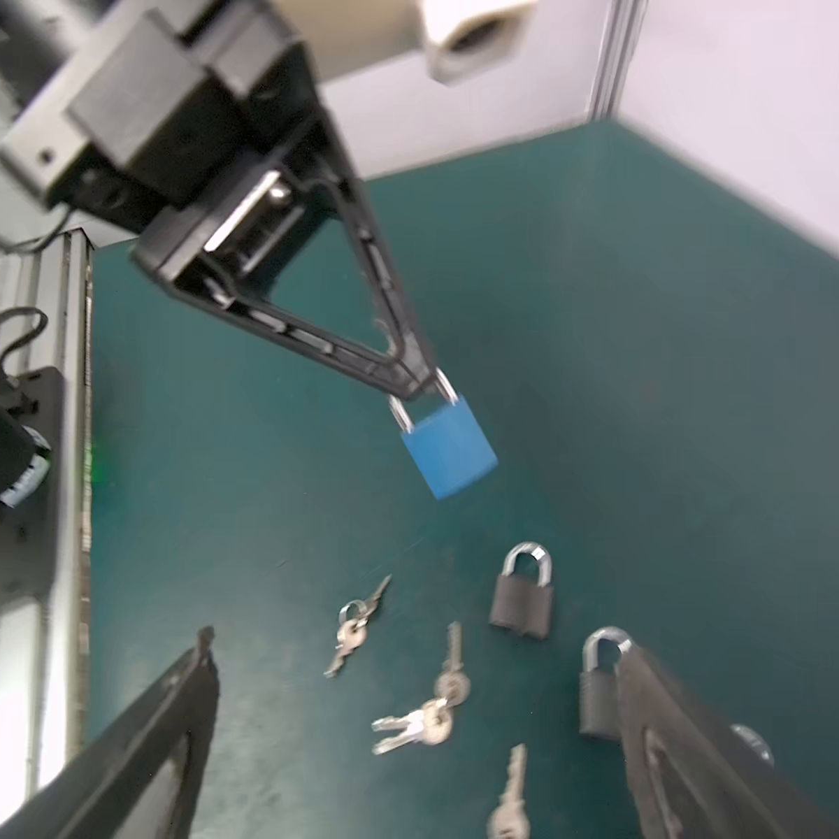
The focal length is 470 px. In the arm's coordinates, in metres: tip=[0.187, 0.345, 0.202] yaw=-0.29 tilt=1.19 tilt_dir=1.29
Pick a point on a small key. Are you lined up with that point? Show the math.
Small key: at (427, 726)
Going straight down, the gripper lands at: (416, 776)
Gap right in the image ≈ 0.006 m
Gap up in the image ≈ 0.019 m
Image right, in the arm's axes = (cos(yaw), sin(yaw)) = (cos(-0.29), sin(-0.29)) = (0.958, -0.286)
Image up, in the arm's axes = (-sin(yaw), cos(yaw)) = (0.286, 0.958)
Move = gap right · image right + gap up · image up = 0.006 · (0.958, -0.286) + 0.019 · (0.286, 0.958) = (0.011, 0.016) m
Target = tip + move = (0.187, 0.345) + (0.011, 0.016) = (0.198, 0.361) m
Length of the move = √(0.011² + 0.016²) = 0.019 m
Lined up (within 0.02 m)? 0.019 < 0.02, so yes
